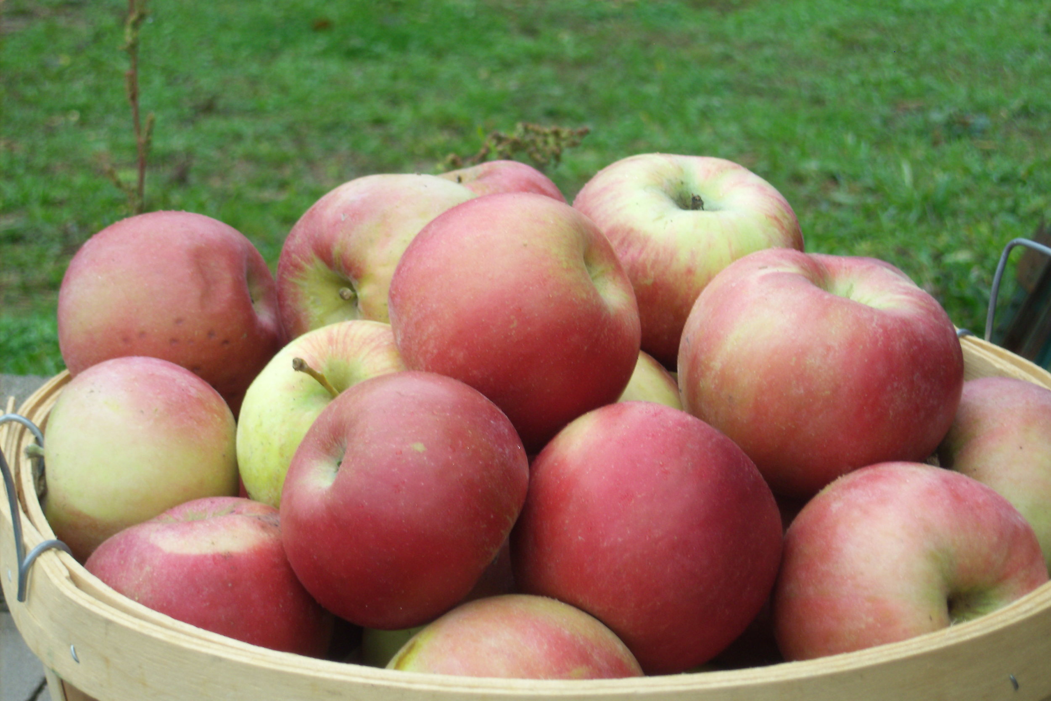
(1) How wide do my fingers need to spread to hold the yellow-green apple at pixel (821, 366), in cm? Leave out the unit.
Solution: 8.8
(2) I need to know which is nearer the camera, the dried brown plant stem at pixel (524, 143) or the yellow-green apple at pixel (821, 366).
Solution: yellow-green apple
(3) Length of the straight line joining the yellow-green apple at pixel (821, 366) and the dried brown plant stem at pixel (524, 143), in cm? Leave out the unit.
Solution: 25.1
